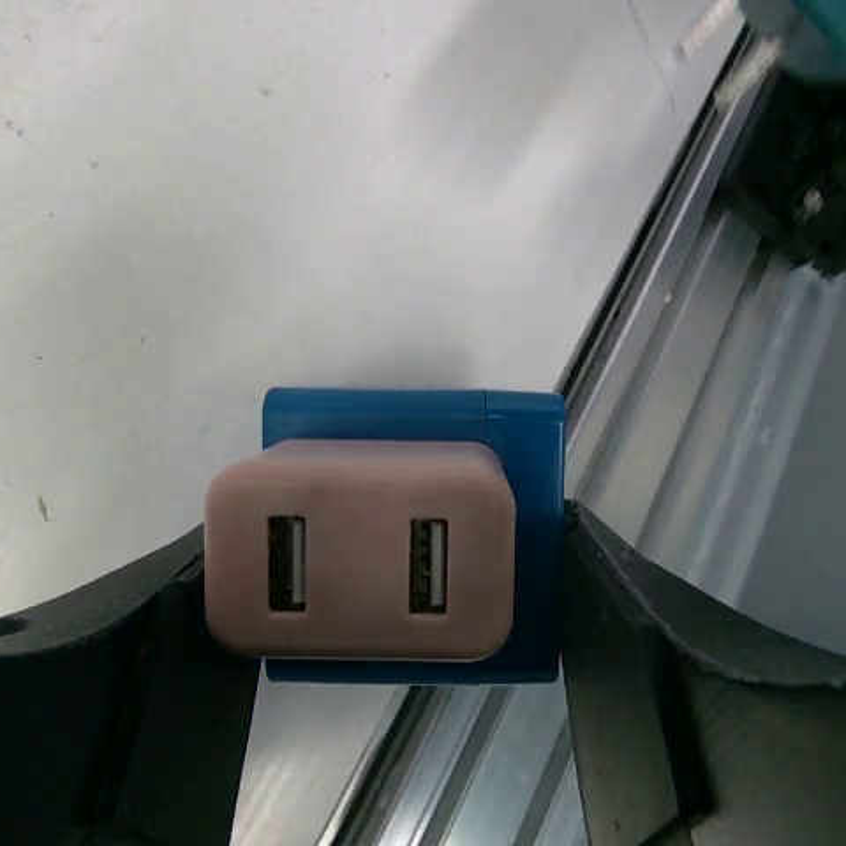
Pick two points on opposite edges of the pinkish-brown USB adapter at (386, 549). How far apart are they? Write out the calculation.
Actual size ≈ 4.0 cm
Edge pixels: (206, 546), (513, 552)
Size in pixels = sqrt((513 - 206)^2 + (552 - 546)^2) = 307 px
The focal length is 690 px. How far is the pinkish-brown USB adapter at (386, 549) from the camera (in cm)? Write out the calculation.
Depth = focal length * actual size / size in pixels = 690 * 4.0 / 307 = 9.0 cm
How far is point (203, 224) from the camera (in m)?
0.209
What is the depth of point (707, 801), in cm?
6.6
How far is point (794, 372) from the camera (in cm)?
29.1
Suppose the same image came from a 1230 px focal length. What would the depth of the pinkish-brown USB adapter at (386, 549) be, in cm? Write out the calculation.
Depth = focal length * actual size / size in pixels = 1230 * 4.0 / 307 = 16.0 cm
